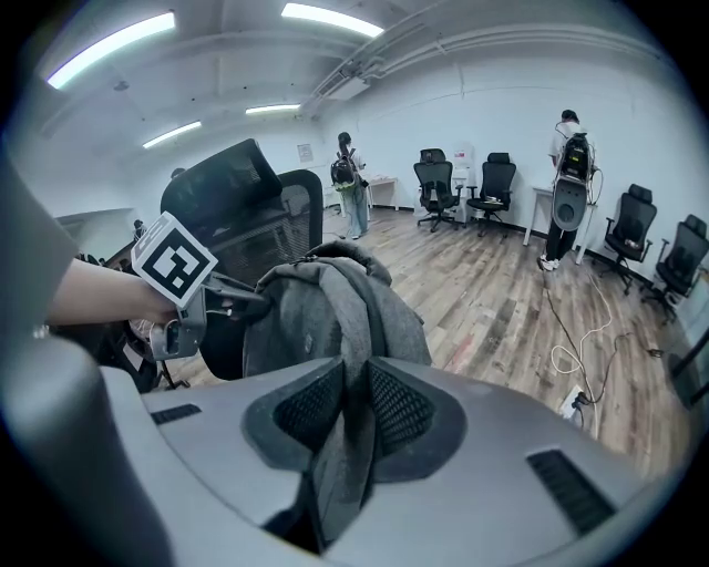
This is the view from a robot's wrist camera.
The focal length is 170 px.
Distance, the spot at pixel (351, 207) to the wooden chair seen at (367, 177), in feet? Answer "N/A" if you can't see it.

N/A

